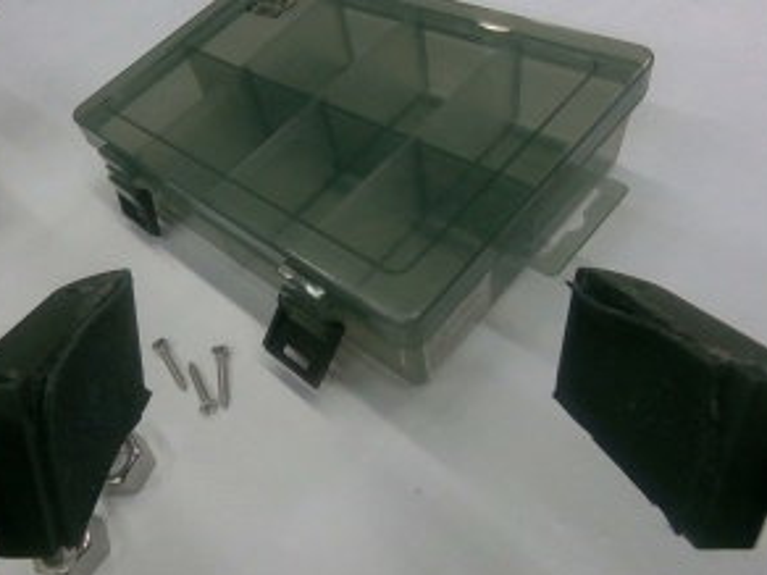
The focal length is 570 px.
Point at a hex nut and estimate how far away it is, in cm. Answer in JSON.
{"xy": [135, 466], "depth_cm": 19.3}
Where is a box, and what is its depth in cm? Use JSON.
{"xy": [374, 137], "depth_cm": 22.0}
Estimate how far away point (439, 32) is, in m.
0.245
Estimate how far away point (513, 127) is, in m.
0.245
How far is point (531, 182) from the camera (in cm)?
17.4
